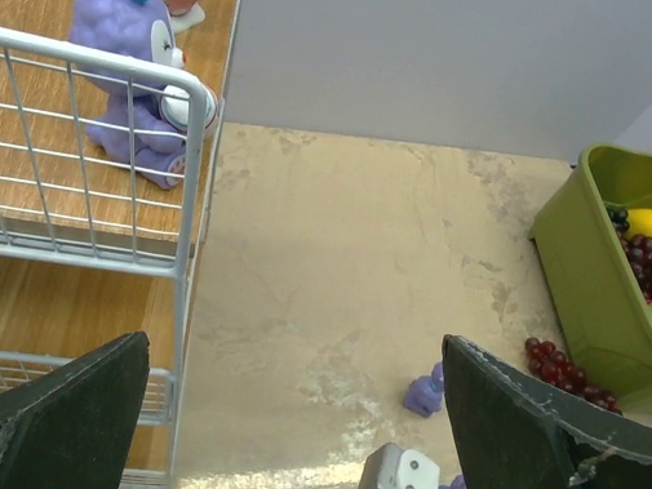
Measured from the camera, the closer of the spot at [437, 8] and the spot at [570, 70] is the spot at [437, 8].
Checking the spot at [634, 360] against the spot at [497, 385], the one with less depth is the spot at [497, 385].
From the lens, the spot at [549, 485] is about 3.2 inches away.
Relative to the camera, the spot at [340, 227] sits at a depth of 29.1 inches.
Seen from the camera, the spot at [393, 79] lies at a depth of 30.9 inches.
